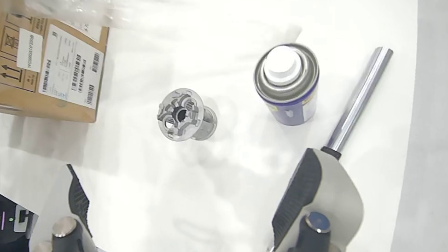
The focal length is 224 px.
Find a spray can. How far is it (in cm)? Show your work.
Position in the image: (289, 91)
Edge pixels: (254, 84), (317, 84)
Apparent size = 317 - 254 = 63 px
Real size ≈ 4.3 cm
Depth = focal length × real size / apparent size = 224 × 4.3 / 63 = 15.3 cm
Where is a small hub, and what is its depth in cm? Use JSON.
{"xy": [184, 115], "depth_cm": 24.0}
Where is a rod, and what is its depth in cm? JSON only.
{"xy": [360, 95], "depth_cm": 20.6}
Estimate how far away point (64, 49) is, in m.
0.321
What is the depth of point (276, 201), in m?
0.241
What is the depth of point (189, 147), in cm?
29.8
